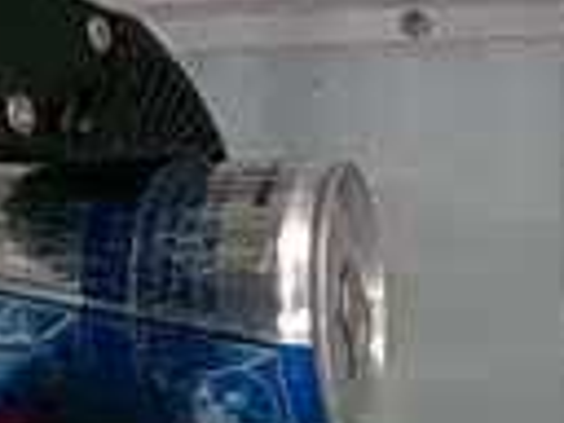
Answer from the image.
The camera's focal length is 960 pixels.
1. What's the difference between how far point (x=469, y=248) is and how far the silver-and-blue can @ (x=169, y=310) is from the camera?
about 155 mm
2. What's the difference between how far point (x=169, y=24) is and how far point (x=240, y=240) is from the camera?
about 185 mm
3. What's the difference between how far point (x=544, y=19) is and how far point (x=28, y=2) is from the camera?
about 152 mm
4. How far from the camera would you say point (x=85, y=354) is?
about 156 mm
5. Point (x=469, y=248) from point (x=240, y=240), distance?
about 169 mm
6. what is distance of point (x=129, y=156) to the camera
about 162 mm
